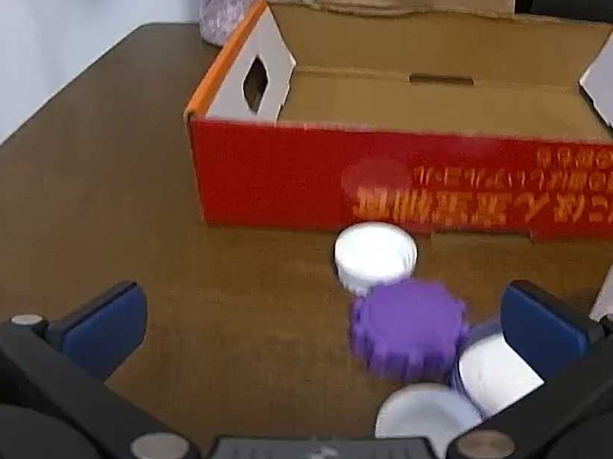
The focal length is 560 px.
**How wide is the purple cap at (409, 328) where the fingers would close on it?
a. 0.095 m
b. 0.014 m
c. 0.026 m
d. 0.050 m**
d.

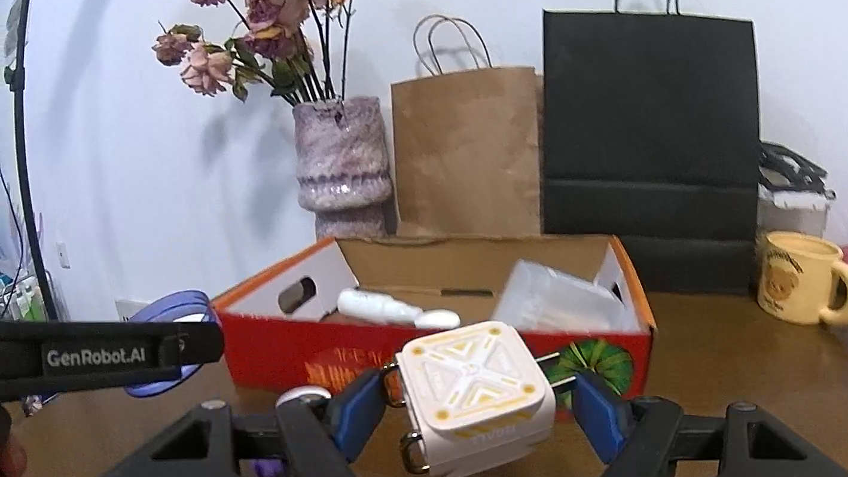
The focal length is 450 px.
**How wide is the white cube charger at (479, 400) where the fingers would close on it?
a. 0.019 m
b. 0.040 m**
b.

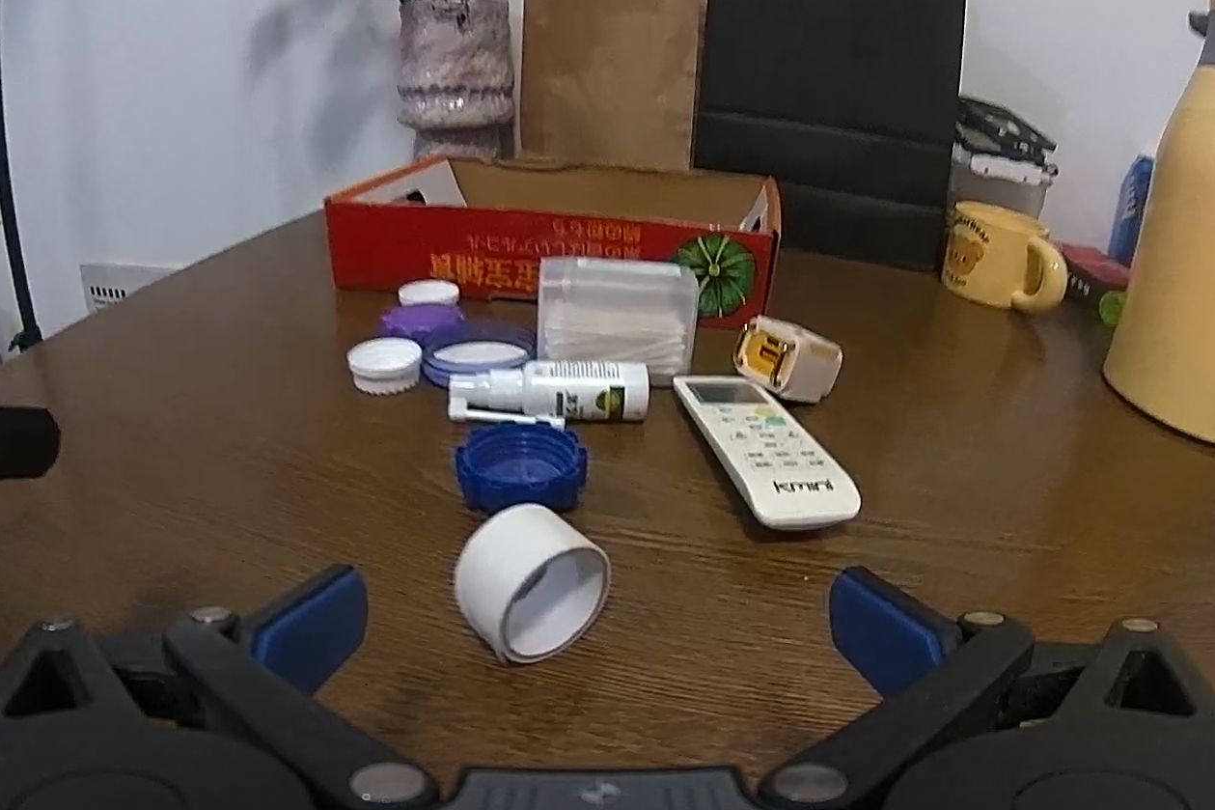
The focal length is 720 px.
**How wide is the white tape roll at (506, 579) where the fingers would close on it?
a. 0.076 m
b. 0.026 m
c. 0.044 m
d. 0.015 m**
c.

